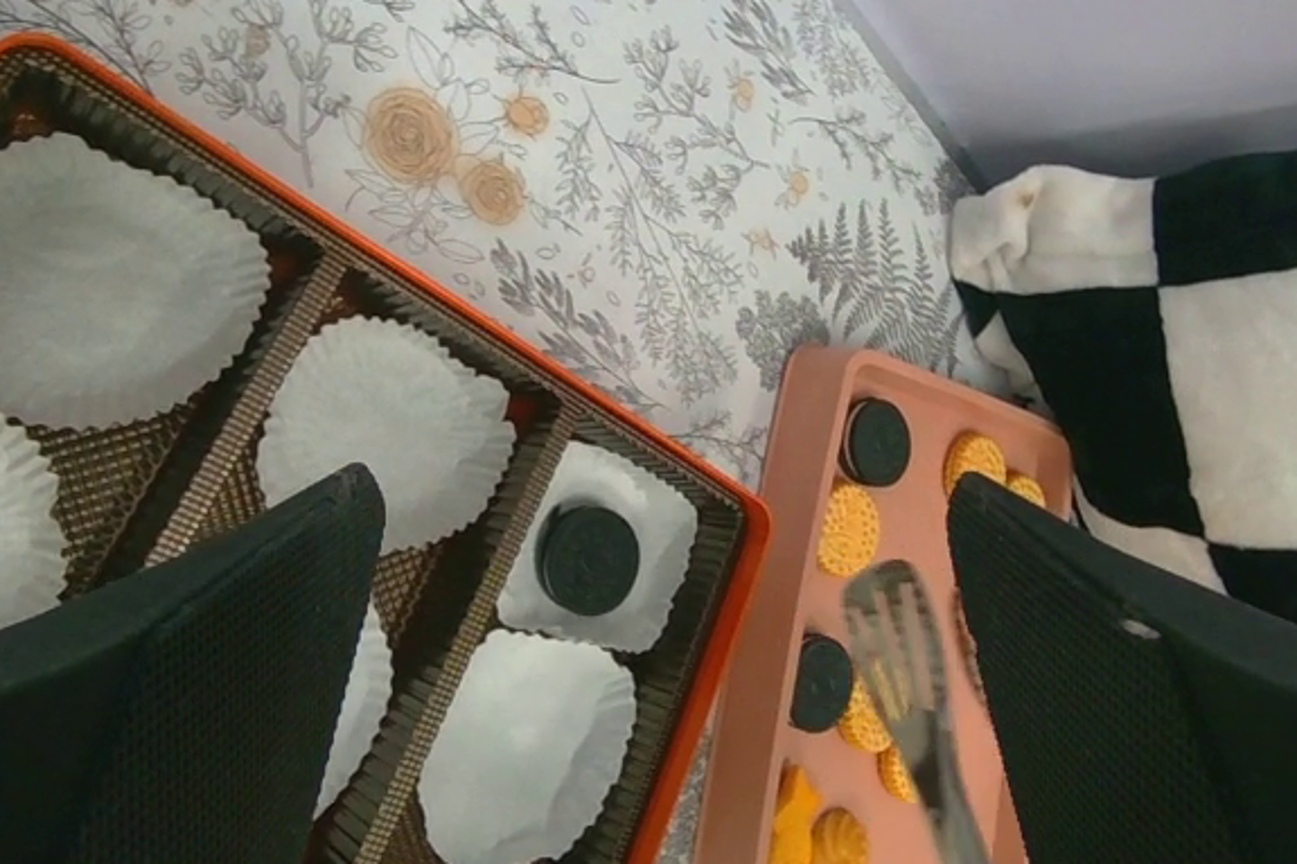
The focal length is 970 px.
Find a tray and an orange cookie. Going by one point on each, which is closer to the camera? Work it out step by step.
Tray: at (154, 474), depth ≈ 31.4 cm
Orange cookie: at (853, 526), depth ≈ 49.0 cm
Depths: 31.4 < 49.0
Closer to the camera: tray
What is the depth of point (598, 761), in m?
0.400
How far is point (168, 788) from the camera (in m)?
0.087
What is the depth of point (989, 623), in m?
0.131
